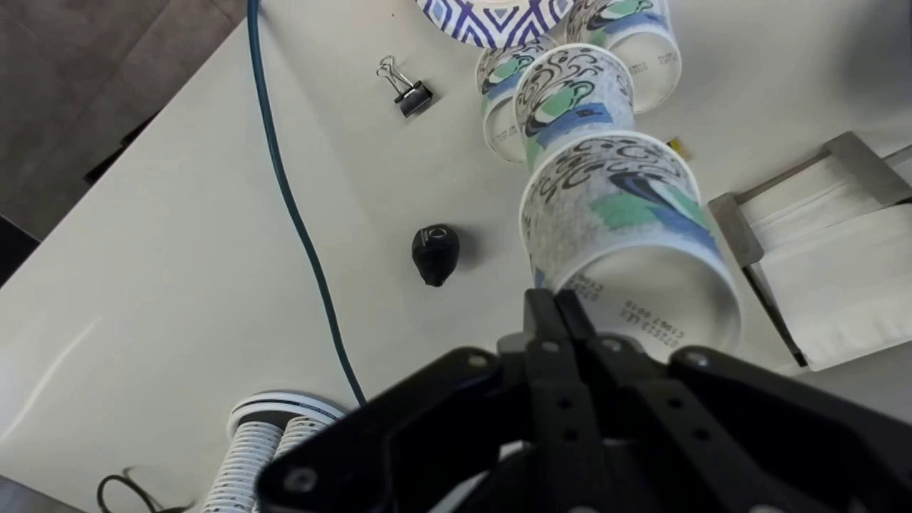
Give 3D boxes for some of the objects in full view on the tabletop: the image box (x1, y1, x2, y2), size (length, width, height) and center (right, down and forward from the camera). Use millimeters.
1. small black plastic object: [412, 224, 460, 287]; [52, 48, 57]; [-20, -10, 600] mm

